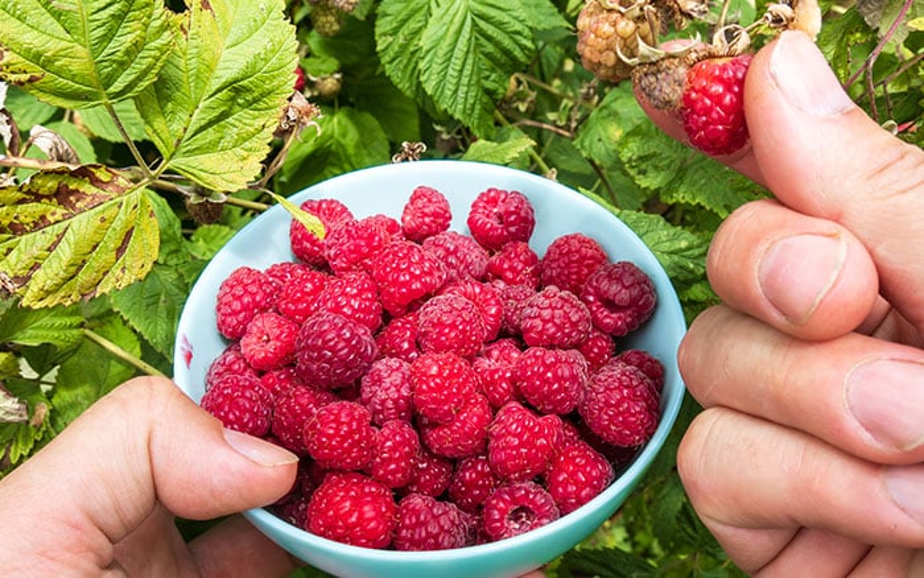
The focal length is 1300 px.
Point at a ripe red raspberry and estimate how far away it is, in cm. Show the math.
Location: (716, 104)
Opposite edges: (712, 153), (720, 58)
Size in pixels = sqrt((720 - 712)^2 + (153 - 58)^2) = 95 px
Real size: about 2.1 cm
Distance = focal length * real size / size in pixels = 1300 * 2.1 / 95 = 28.7 cm
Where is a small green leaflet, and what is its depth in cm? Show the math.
Location: (302, 217)
Opposite edges: (271, 193), (326, 234)
Size in pixels = sqrt((326 - 271)^2 + (234 - 193)^2) = 69 px
Real size: about 1.8 cm
Distance = focal length * real size / size in pixels = 1300 * 1.8 / 69 = 33.9 cm
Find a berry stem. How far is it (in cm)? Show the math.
Location: (122, 354)
Opposite edges: (83, 330), (166, 376)
Size in pixels = sqrt((166 - 83)^2 + (376 - 330)^2) = 95 px
Real size: about 2.7 cm
Distance = focal length * real size / size in pixels = 1300 * 2.7 / 95 = 36.9 cm
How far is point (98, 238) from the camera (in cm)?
32.9
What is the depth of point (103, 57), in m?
0.321
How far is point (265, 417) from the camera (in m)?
0.337
